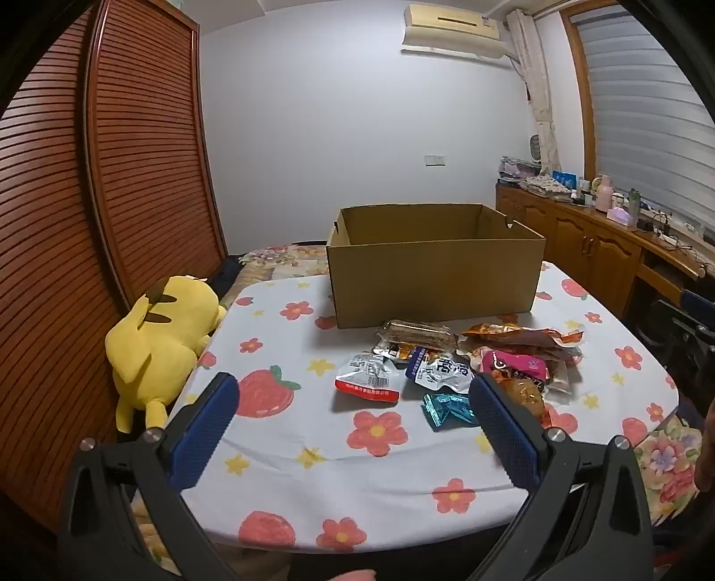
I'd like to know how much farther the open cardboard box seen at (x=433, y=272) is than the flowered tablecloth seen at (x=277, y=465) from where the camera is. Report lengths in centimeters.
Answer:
The open cardboard box seen at (x=433, y=272) is more remote from the camera than the flowered tablecloth seen at (x=277, y=465) by 13.2 cm.
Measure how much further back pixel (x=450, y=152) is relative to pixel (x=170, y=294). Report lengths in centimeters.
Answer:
The range offset of pixel (x=450, y=152) beyond pixel (x=170, y=294) is 136.0 cm.
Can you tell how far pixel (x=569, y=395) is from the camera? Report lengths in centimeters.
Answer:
The distance from the camera to pixel (x=569, y=395) comes out to 22.6 cm.
